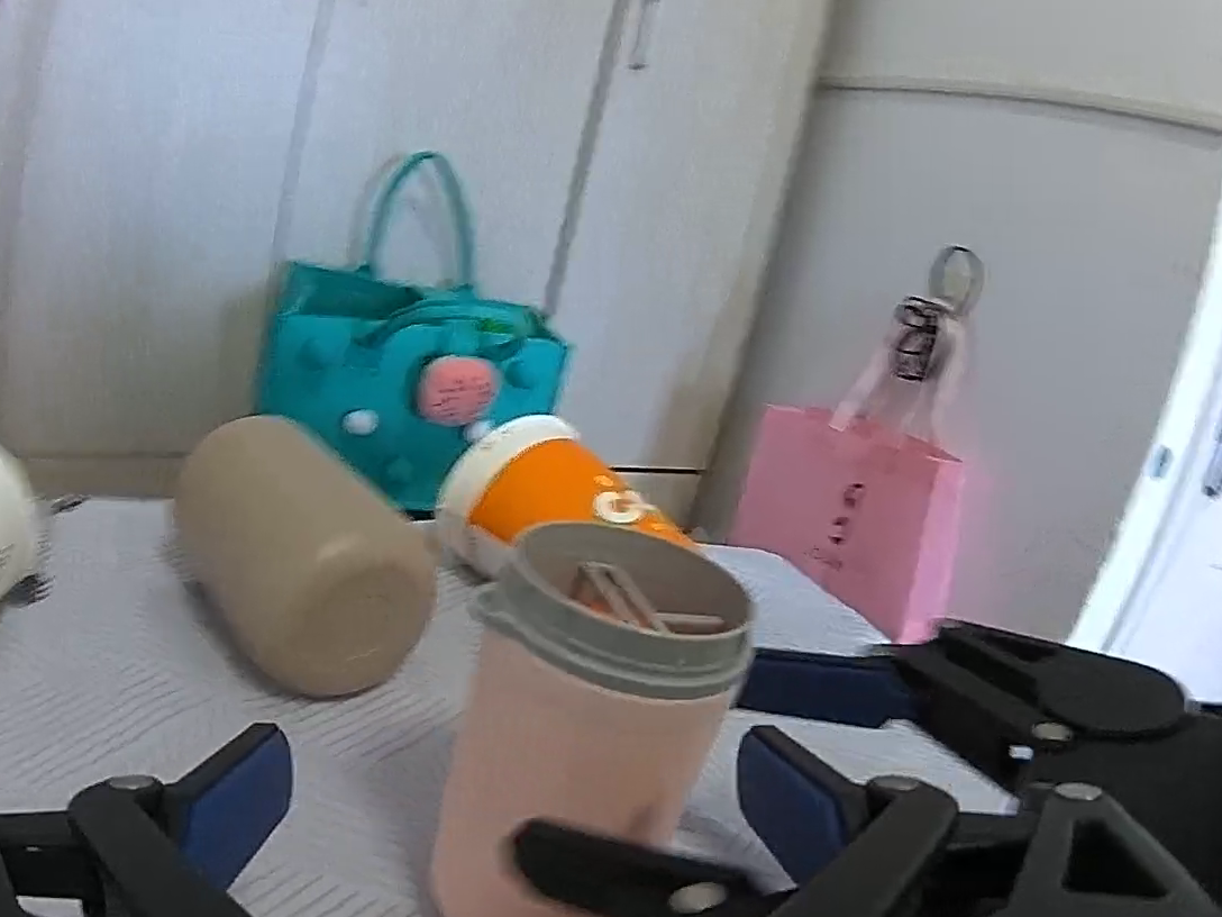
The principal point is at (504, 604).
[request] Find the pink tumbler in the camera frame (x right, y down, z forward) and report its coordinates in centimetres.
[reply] [2.1, 1.9, 16.2]
